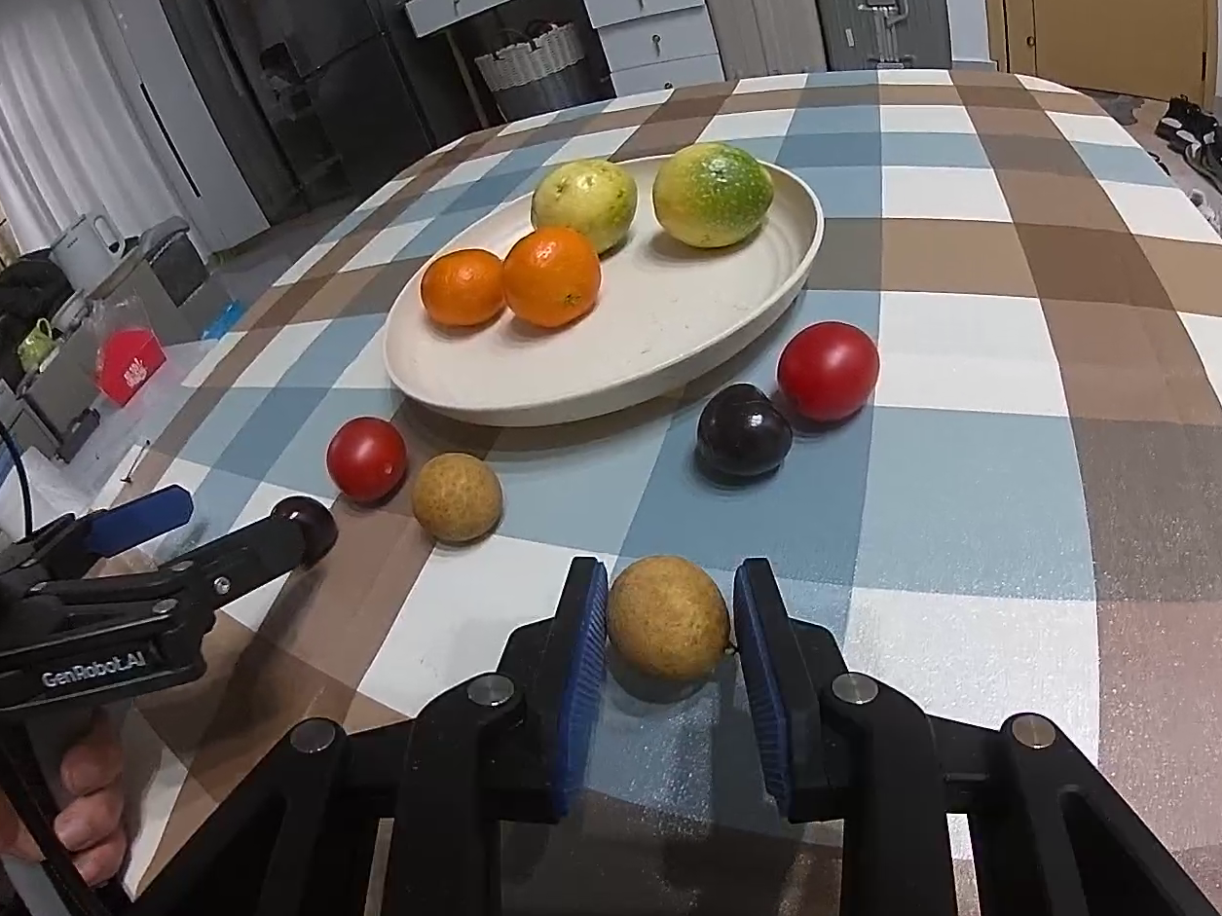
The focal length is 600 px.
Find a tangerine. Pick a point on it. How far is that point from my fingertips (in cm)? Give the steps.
Where the fingertips would meet: at (674, 598), depth ≈ 12.9 cm
Tangerine: at (550, 270), depth ≈ 22.7 cm
Forward = object depth − fingertip depth = 22.7 − 12.9 = 9.8 cm
Right of the fingertips ≈ -4.8 cm
Down from the fingertips ≈ -10.1 cm
Straight-line distance = √(forward² + right² + down²) = √(9.8² + (-4.8)² + (-10.1)²) = 14.9 cm
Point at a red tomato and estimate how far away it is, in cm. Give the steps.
Pixel: (826, 371)
Edge pixels: (803, 329), (856, 409)
Size in pixels = √((856 − 803)² + (409 − 329)²) = 96 px
Actual size ≈ 2.8 cm
Distance from the camera = focal length × actual size / size in pixels = 600 × 2.8 / 96 = 17.5 cm
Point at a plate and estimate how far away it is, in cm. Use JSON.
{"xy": [675, 310], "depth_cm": 23.9}
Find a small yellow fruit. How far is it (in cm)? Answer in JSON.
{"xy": [458, 498], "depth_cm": 17.0}
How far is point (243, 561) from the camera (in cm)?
14.3
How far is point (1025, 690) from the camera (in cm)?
11.1
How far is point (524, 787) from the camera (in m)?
0.06
